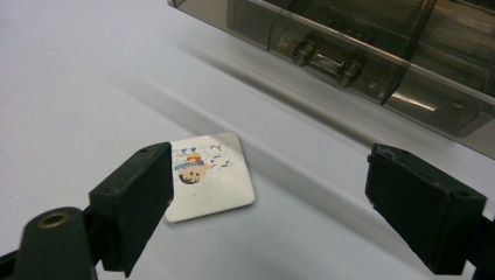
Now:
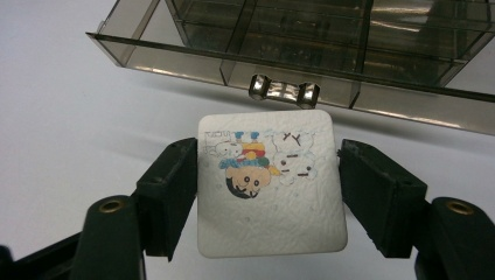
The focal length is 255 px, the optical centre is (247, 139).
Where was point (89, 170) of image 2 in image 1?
[96, 101]
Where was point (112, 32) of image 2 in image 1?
out of view
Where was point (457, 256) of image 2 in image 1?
on the gripper
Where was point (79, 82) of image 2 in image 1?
[118, 25]
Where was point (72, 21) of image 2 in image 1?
out of view
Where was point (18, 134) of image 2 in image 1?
[39, 48]
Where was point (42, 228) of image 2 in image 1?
[26, 136]
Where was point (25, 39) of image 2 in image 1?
out of view
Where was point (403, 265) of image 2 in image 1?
out of view
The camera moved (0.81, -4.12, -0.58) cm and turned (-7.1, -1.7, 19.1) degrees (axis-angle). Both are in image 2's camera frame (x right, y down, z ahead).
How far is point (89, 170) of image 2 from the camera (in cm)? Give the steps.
Same point in image 1: (96, 101)
Lens distortion: small
With the camera's turn undone = (96, 101) rotated by (7.1, 1.7, -19.1) degrees = (95, 120)
Shift in y = 120 - 170 = -50 px
Pixels from centre = 120 - 139 = -19 px
Depth = (focal length * move down - pixels from centre * move ahead) / shift = (255 * (-4.12) - (-19) * (-0.58)) / (-50) = (-1050.6 - 11.02) / (-50) = -1061.62 / (-50) = 21.2 cm
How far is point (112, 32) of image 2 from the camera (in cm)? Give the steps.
Same point in image 1: out of view, so can't triangulate
Depth: about 15.0 cm
